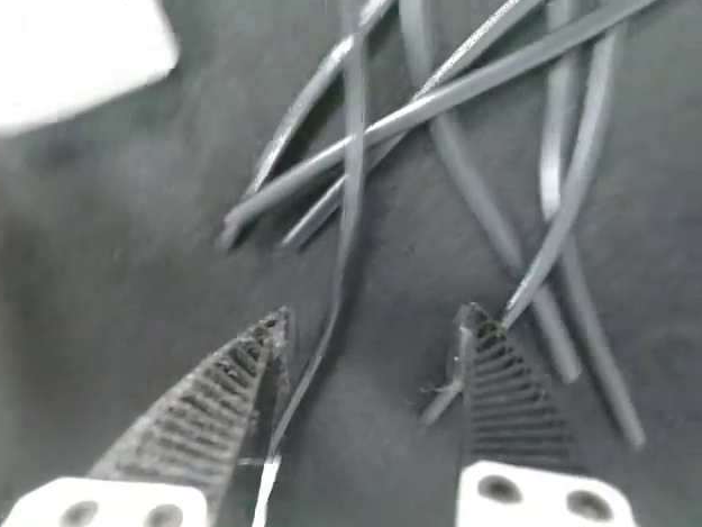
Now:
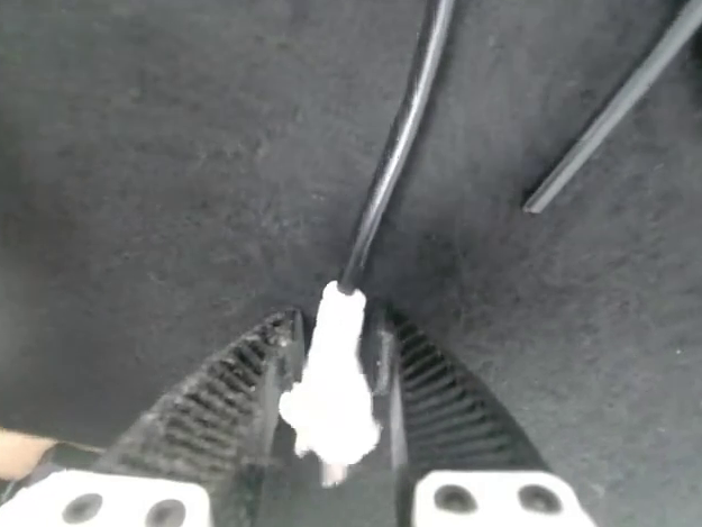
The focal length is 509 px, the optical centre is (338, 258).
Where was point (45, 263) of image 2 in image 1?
[67, 403]
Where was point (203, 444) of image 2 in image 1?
moved
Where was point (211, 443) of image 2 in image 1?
moved
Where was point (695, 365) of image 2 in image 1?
out of view
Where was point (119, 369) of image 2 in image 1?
hidden
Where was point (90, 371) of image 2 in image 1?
hidden
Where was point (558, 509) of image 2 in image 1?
on the gripper
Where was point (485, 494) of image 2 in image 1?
on the gripper
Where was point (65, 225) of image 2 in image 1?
[90, 377]
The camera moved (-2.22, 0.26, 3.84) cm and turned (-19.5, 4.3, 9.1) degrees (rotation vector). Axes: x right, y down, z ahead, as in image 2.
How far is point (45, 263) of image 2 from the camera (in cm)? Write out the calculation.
Match in image 1: (67, 403)
Lens distortion: small
With the camera's turn undone = (67, 403) rotated by (19.5, -4.3, -9.1) degrees = (44, 272)
Shift in y = 272 − 263 = 9 px, too small to triangulate
Depth by eye ≈ 11.5 cm
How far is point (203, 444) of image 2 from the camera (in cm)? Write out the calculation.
Match in image 1: it moved, so can't triangulate
Depth by eye ≈ 8.6 cm
